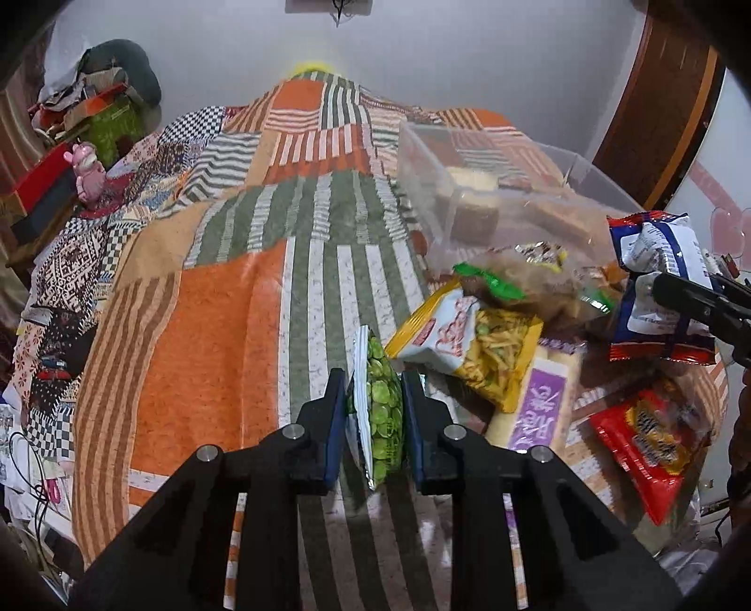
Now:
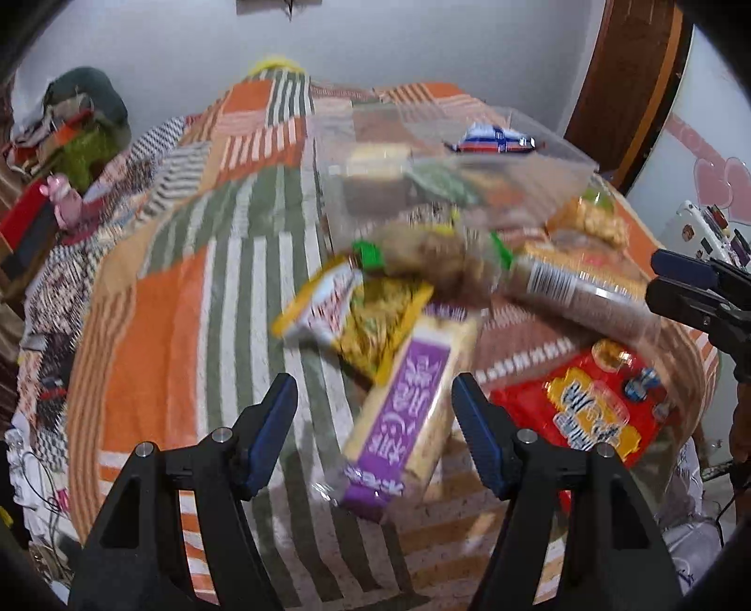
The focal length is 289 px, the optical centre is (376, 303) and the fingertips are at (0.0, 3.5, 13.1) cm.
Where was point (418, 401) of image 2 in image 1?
[545, 426]
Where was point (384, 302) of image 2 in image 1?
[507, 332]
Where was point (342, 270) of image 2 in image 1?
[458, 295]
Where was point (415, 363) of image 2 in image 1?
[538, 391]
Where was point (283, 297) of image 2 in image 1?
[378, 313]
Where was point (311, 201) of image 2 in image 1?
[394, 216]
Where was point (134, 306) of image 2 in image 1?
[177, 296]
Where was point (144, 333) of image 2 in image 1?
[194, 330]
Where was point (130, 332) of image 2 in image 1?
[172, 326]
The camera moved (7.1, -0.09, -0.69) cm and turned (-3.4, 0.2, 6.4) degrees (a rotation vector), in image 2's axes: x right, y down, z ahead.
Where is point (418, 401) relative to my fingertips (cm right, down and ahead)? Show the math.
Match in image 1: (545, 426)
Lens distortion: too large to triangulate
Estimated depth ≈ 12.9 cm
Right of the camera ≈ 2.0 cm
Down from the camera ≈ 4.6 cm
Offset = (right, down, depth) − fingertips = (2.0, 4.6, 12.9) − (0.0, 3.5, 13.1) = (2.0, 1.1, -0.2) cm
Between the fingers? maybe
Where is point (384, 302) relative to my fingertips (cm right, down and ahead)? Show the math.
Match in image 1: (507, 332)
Lens distortion: too large to triangulate
Estimated depth ≈ 16.1 cm
Right of the camera = (x − centre x) × depth / focal length = (384 − 376) × 16.1 / 289 = 0.4 cm
Down from the camera = (y − centre y) × depth / focal length = (302 − 303) × 16.1 / 289 = -0.1 cm
Offset = (right, down, depth) − fingertips = (0.4, -0.1, 16.1) − (0.0, 3.5, 13.1) = (0.4, -3.6, 3.0) cm
Between the fingers? no
